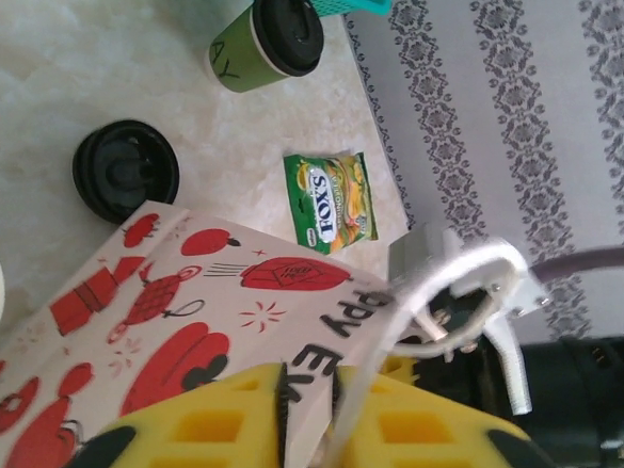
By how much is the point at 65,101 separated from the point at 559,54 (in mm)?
633

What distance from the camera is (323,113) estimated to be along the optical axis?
61.8 cm

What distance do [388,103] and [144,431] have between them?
787 mm

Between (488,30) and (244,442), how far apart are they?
0.73m

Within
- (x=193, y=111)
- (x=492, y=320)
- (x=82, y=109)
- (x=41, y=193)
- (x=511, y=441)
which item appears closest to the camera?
(x=511, y=441)

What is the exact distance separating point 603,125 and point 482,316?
59.3 cm

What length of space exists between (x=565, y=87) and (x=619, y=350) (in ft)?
1.80

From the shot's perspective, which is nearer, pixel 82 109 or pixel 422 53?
pixel 82 109

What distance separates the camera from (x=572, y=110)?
0.62 metres

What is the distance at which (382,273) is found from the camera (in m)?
0.69

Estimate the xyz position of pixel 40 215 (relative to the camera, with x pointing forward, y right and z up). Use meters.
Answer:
(0.333, -0.219, 0.015)

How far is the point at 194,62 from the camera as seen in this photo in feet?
1.50

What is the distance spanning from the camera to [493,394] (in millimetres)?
184

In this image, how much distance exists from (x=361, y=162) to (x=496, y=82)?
0.26 meters

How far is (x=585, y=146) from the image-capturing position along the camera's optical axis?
624mm

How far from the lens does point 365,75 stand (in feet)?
2.57

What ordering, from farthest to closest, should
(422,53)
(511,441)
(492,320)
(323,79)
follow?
(422,53) → (323,79) → (492,320) → (511,441)

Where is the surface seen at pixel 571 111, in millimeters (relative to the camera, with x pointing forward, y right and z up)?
(617, 383, 181)

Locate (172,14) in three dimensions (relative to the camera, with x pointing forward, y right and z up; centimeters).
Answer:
(44.2, -14.9, 23.5)

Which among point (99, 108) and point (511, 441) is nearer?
point (511, 441)

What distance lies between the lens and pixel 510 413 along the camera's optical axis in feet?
0.59

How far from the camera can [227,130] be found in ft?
1.58
